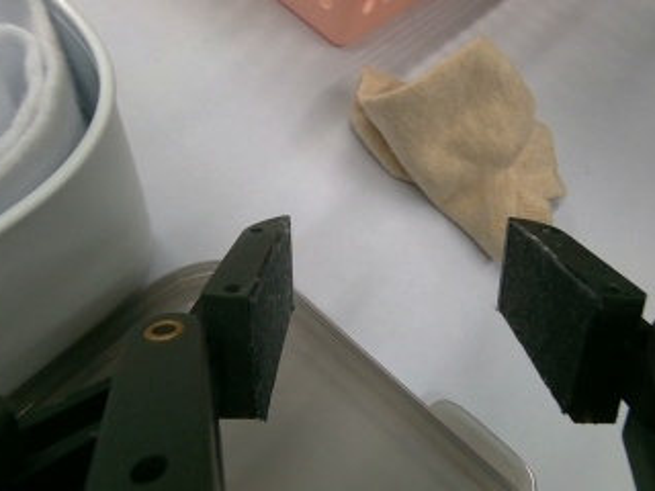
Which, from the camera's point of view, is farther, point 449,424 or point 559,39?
point 559,39

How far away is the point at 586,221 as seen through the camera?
0.20 meters

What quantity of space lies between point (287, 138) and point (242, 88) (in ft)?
0.10

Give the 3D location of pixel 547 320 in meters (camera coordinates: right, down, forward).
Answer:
(0.042, 0.014, 0.083)

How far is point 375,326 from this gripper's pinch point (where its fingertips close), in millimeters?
58

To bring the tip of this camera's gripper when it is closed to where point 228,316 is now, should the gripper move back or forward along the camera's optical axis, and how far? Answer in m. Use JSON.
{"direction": "back", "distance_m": 0.037}

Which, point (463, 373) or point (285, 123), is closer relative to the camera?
point (463, 373)

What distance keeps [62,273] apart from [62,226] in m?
0.02

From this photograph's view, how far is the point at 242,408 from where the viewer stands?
0.251ft

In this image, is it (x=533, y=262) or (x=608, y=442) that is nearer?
(x=533, y=262)

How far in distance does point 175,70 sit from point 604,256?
206 millimetres

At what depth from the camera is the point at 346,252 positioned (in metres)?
0.17

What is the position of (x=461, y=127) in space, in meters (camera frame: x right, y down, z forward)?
(0.051, -0.044, 0.165)

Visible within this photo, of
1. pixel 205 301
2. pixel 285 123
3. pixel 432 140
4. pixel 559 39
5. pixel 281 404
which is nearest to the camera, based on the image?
pixel 205 301

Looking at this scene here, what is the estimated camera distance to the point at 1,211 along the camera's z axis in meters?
0.08

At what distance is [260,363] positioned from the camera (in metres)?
0.08

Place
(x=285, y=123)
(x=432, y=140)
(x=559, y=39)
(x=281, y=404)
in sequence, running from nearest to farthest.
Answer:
(x=281, y=404), (x=432, y=140), (x=285, y=123), (x=559, y=39)

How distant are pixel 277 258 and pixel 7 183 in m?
0.05

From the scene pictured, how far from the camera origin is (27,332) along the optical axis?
11.3 cm

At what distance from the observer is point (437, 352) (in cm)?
16.1

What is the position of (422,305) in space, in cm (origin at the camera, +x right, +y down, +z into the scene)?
(3.6, 2.3, 16.8)

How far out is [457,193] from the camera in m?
0.17

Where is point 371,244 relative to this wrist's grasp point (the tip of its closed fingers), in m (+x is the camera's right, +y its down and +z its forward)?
(0.001, -0.002, 0.064)

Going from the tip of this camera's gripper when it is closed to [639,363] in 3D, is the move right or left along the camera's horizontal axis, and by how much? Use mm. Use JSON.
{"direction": "right", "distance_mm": 34}

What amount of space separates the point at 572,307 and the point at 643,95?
0.24 metres

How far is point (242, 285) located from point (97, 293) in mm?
73

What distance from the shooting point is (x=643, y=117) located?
233 millimetres
